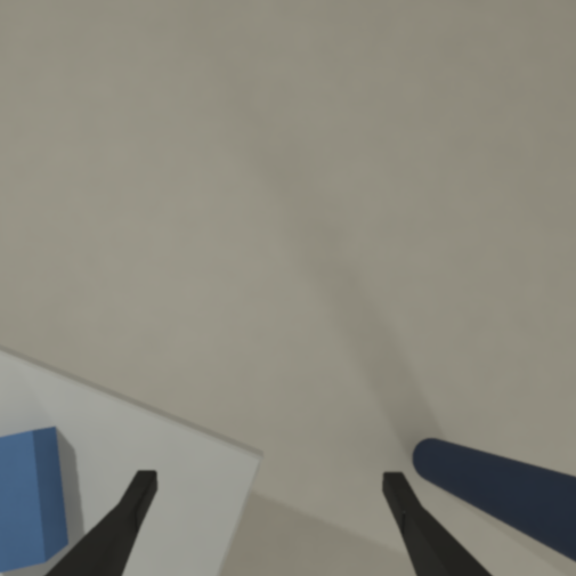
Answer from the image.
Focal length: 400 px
Do we move right or left to line up with the block seen at [9, 502]? -> left
Do we move right or left to line up with the surface at [111, 489]? -> left
Do we move right or left to line up with the surface at [228, 529]? -> left
Do we move right or left to line up with the surface at [219, 477]? -> left
how far till the fingertips are even with the block seen at [9, 502]
Answer in millimetres. -> 32 mm
fingertips to the surface at [228, 529], forward component along the gripper's axis only? Answer in millimetres. -> 50 mm
How far ahead of the fingertips, along the gripper's axis, is the surface at [219, 477]? Answer in millimetres. -> 60 mm
Should the gripper go up or down in the onboard camera view so it's aimed squarely at the block seen at [9, 502]? -> down
